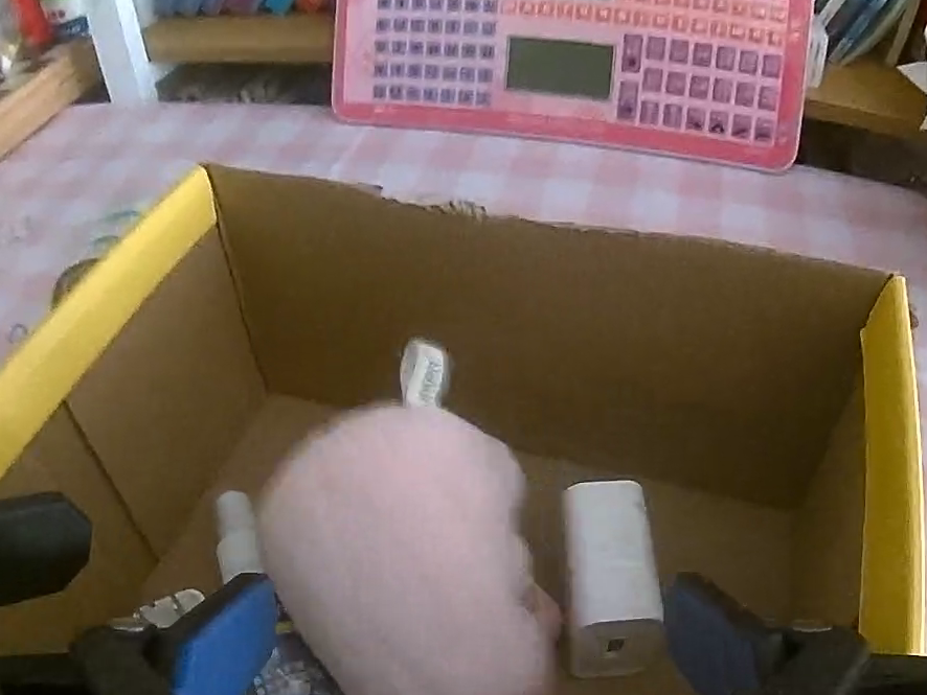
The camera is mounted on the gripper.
If a gradient fades the image to black at its bottom edge, which of the bottle located at column 281, row 688 or the white block located at column 607, row 572 would be dimmed more?
Answer: the bottle
Which side border of the image, right or left, has more space between it and the white block located at column 607, row 572?
Answer: left
Going by the picture, should the box located at column 890, row 458 be shifted left or right to make it less off-centre?
Answer: left
In standard pixel coordinates, does the white block located at column 607, row 572 have a larger x-coordinate than the bottle located at column 281, row 688?
Answer: yes
